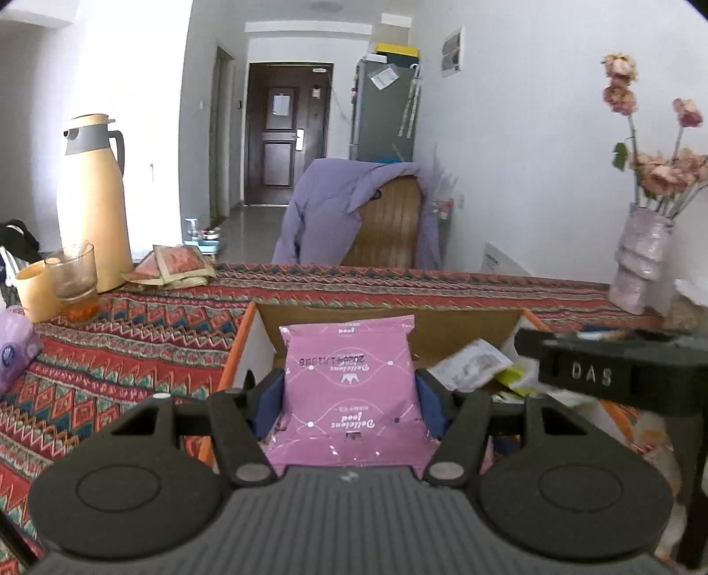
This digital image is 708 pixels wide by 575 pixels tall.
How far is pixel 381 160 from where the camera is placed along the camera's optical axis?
2887 millimetres

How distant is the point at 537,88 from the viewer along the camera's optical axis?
100.5cm

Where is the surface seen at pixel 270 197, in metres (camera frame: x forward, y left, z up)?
(4.498, 1.148, 1.387)

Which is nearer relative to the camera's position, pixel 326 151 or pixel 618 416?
pixel 618 416

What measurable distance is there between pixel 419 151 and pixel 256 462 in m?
2.971

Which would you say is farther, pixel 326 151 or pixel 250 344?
pixel 326 151

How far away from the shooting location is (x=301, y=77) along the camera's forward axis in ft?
12.573

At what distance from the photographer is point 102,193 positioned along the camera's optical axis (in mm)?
417

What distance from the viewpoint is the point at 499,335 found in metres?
0.391

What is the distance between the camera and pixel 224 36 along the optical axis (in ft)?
8.380

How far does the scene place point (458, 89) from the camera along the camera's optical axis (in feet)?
5.808

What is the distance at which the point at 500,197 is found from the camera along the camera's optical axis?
56.13 inches

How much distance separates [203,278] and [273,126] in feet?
14.272

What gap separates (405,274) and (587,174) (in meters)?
0.782

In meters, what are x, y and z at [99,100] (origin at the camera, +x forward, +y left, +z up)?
(1.818, 2.133, 1.651)

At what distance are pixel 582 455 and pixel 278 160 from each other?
479.3 centimetres

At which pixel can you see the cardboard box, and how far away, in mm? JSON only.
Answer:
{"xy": [464, 327], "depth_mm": 380}

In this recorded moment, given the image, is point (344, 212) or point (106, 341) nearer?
point (106, 341)
